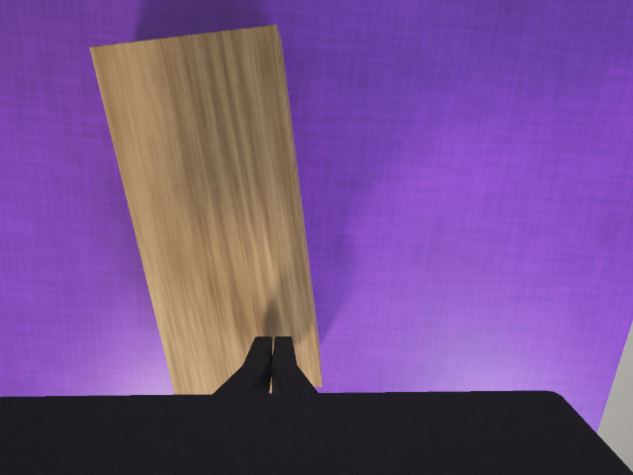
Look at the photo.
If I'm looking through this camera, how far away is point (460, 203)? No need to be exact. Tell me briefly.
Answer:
Roughly 169 millimetres.
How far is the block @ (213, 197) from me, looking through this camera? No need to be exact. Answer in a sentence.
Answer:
Its depth is about 136 millimetres.
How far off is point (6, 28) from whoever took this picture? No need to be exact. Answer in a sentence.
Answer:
I'd say 147 millimetres.
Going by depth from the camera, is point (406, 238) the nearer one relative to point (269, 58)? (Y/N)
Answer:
N.
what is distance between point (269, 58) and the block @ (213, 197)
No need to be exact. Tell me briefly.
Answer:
About 46 millimetres apart.
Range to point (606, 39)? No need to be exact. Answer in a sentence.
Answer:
The depth is 153 millimetres.
